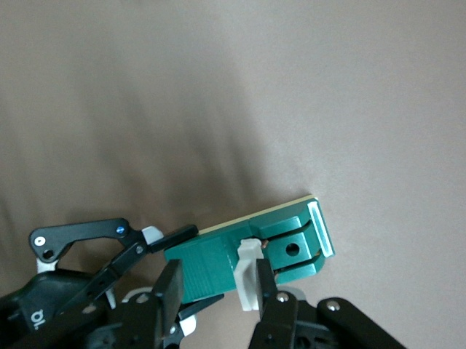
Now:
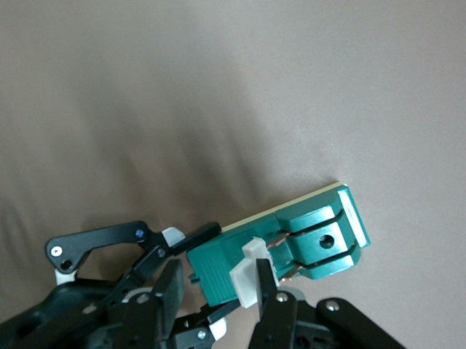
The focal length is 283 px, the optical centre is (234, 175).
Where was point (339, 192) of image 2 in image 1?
[309, 204]
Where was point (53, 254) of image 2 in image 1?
[36, 243]
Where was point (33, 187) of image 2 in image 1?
[22, 179]
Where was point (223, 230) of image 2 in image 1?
[201, 232]
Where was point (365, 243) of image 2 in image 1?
[331, 253]
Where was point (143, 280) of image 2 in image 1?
[120, 274]
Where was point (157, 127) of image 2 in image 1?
[146, 131]
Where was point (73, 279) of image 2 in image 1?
[53, 269]
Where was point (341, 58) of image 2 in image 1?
[321, 81]
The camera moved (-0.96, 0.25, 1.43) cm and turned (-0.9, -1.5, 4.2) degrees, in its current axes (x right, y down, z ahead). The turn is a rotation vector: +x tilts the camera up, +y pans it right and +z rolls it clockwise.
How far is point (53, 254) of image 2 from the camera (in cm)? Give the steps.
In image 1: (36, 243)
Lens distortion: small
Corrected for the turn = (36, 243) rotated by (0.9, 1.5, -4.2) degrees = (53, 251)
Parallax in y = 251 − 254 = -3 px, too small to triangulate
Estimated depth ≈ 16.5 cm
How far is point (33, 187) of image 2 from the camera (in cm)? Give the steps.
In image 1: (22, 179)
Lens distortion: small
Corrected for the turn = (22, 179) rotated by (0.9, 1.5, -4.2) degrees = (34, 189)
Parallax in y = 189 − 187 = 2 px, too small to triangulate
Estimated depth ≈ 23.1 cm
